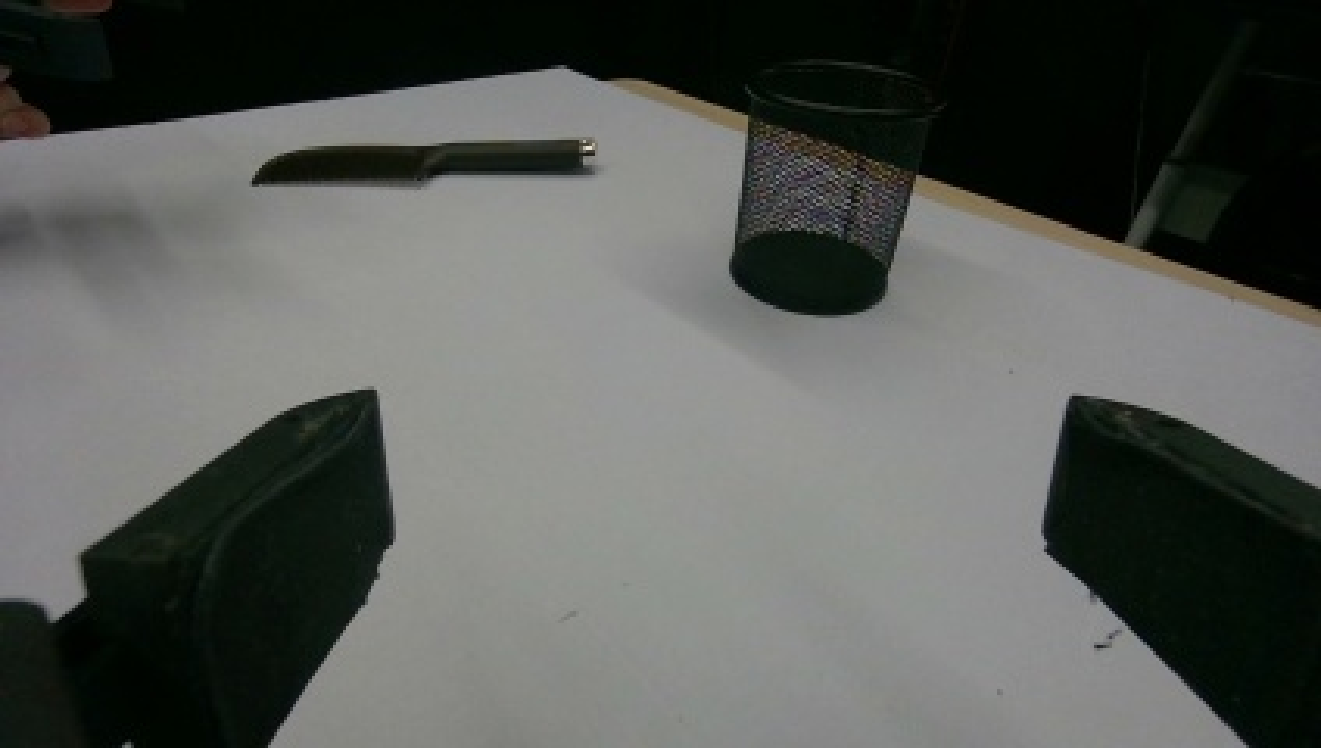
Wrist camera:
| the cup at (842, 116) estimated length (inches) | 4.8 |
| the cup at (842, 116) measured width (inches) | 3.0 |
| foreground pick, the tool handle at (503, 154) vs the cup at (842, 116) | cup |
